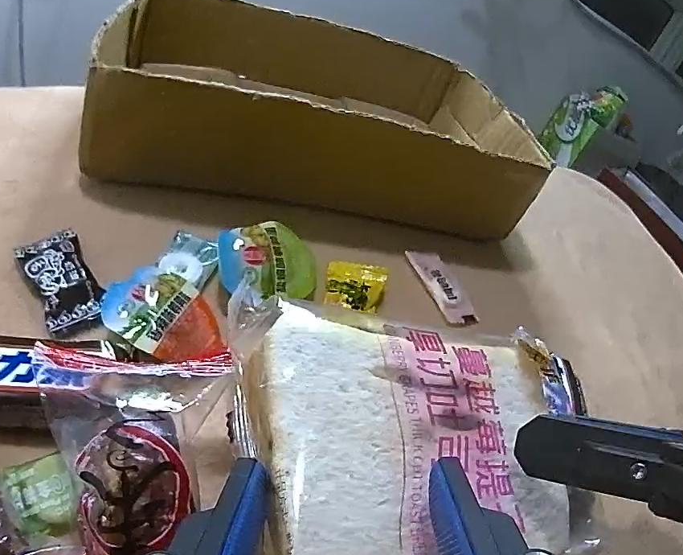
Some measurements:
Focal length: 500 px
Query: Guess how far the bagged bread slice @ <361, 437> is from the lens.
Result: Looks like 12.5 centimetres.
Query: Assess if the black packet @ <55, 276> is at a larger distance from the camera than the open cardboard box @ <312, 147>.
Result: Nope.
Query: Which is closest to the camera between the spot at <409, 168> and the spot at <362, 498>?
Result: The spot at <362, 498>, I think.
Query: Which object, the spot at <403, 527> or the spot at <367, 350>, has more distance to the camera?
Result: The spot at <367, 350> is further away.
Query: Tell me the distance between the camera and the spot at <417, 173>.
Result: I'd say 25.1 centimetres.
